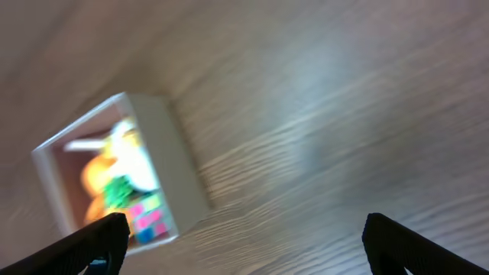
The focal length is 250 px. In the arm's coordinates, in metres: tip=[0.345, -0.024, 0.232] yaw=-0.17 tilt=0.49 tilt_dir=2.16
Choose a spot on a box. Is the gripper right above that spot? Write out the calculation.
Box: at (59, 163)
Where the gripper would land: (307, 148)
Gap right in the image: about -0.366 m
Gap up in the image: about -0.031 m
Image right, in the arm's axes = (cos(yaw), sin(yaw)) = (cos(-0.17), sin(-0.17)) = (0.986, -0.169)
Image up, in the arm's axes = (-sin(yaw), cos(yaw)) = (0.169, 0.986)
Move = gap right * image right + gap up * image up = -0.366 * (0.986, -0.169) + (-0.031) * (0.169, 0.986) = (-0.366, 0.031) m
New position = tip + move = (0.345, -0.024) + (-0.366, 0.031) = (-0.021, 0.007) m
Length of the move = sqrt((-0.366)^2 + 0.031^2) = 0.367 m
Lined up (within 0.02 m)? 0.367 >= 0.02, so no
